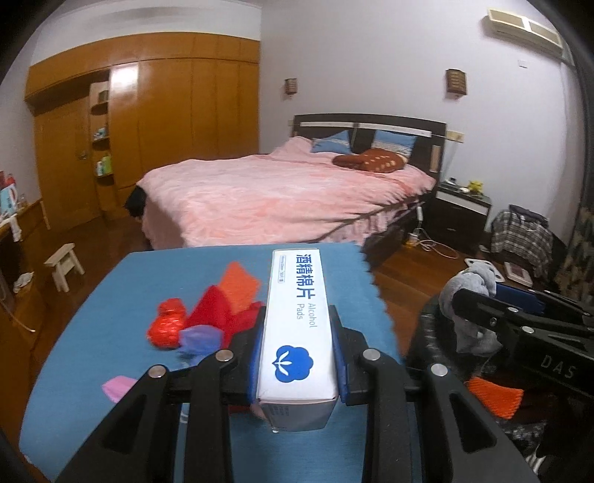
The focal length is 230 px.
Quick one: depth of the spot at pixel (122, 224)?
209.2 cm

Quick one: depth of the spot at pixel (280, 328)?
10.0 cm

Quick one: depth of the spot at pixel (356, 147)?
214.7 cm

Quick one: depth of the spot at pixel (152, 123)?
210.7 cm

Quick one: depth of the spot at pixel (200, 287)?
38.8 cm

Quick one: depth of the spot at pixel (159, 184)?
108.0 cm

